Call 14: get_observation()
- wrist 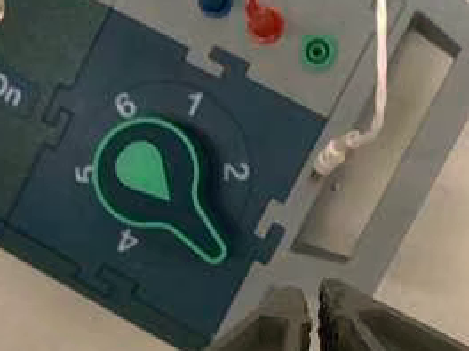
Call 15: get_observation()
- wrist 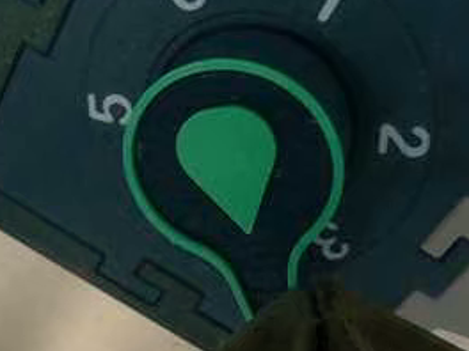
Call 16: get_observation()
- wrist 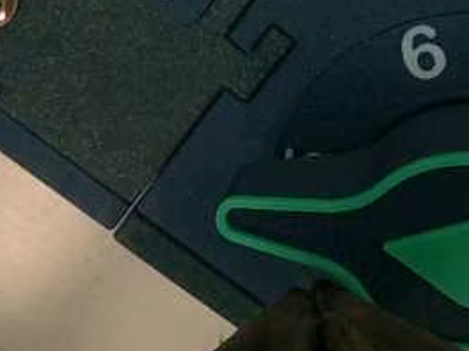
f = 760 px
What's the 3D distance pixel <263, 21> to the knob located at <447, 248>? 2.1 in
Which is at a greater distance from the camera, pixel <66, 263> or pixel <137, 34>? pixel <66, 263>
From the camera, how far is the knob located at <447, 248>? 5.0 in
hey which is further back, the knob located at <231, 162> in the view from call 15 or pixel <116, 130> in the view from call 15 pixel <116, 130> in the view from call 15
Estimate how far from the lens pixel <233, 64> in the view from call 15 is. 5.1 in
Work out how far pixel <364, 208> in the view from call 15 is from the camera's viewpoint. 6.3 in
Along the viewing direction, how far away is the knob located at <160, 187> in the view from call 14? 11.3 in
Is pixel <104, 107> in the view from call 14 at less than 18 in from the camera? yep
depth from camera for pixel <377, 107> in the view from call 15 5.9 in
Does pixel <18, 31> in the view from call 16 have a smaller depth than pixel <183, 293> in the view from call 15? yep
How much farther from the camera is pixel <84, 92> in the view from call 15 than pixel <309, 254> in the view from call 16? 1.1 in
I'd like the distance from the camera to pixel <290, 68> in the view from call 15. 5.3 in
